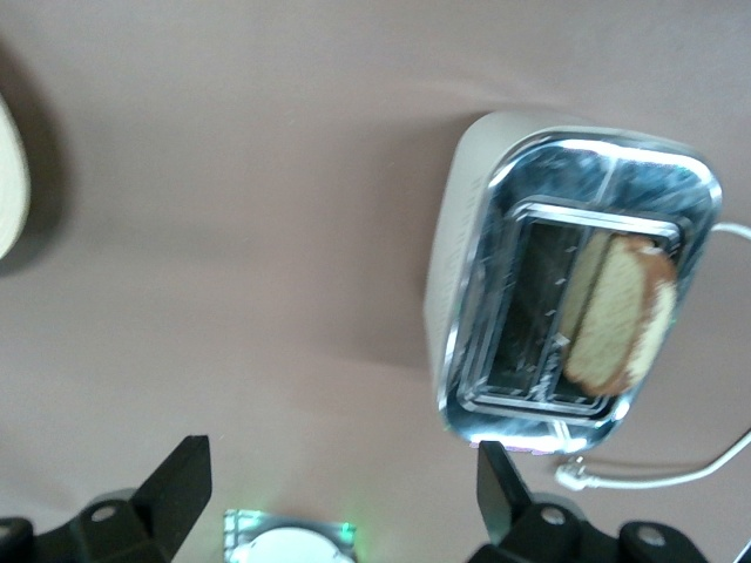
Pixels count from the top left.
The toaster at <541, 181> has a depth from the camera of 27.5 cm.
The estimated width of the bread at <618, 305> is 6.7 cm.
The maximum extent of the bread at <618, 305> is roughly 10.6 cm.
